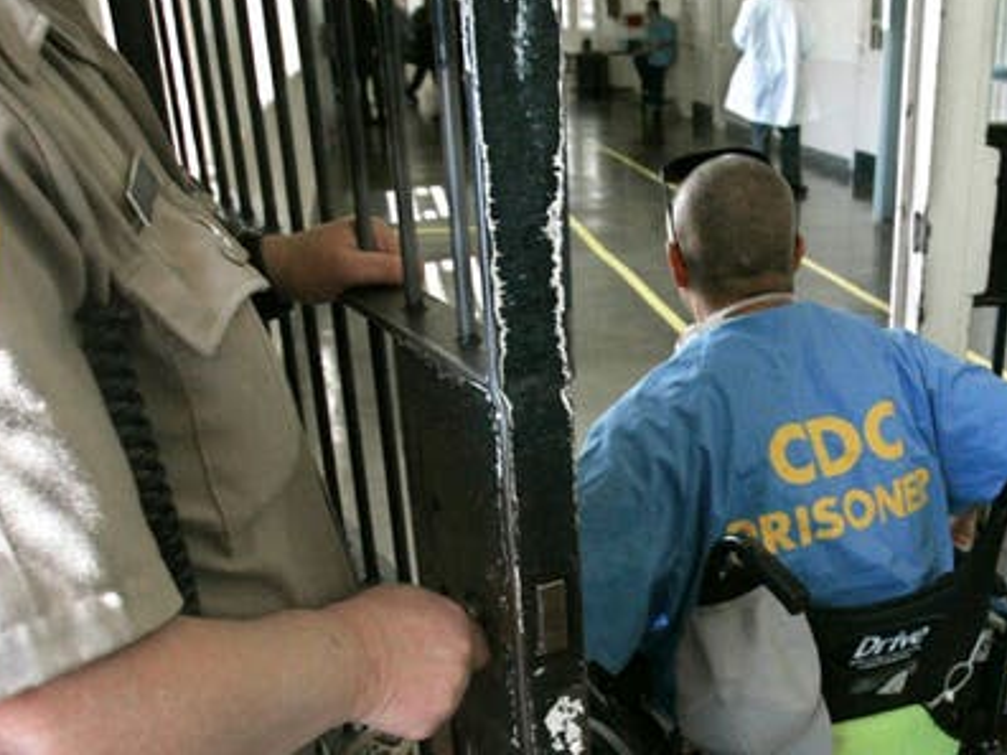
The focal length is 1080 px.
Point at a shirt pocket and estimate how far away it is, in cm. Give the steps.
Position in the image: (189, 270)
Edge pixels: (161, 191), (217, 346)
Size in pixels = sqrt((217 - 161)**2 + (346 - 191)**2) = 165 px
Physical size ~ 14.6 cm
Depth = focal length * physical size / size in pixels = 1080 * 14.6 / 165 = 95.6 cm
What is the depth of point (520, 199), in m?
0.779
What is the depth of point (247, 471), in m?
0.973
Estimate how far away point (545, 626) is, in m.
0.875
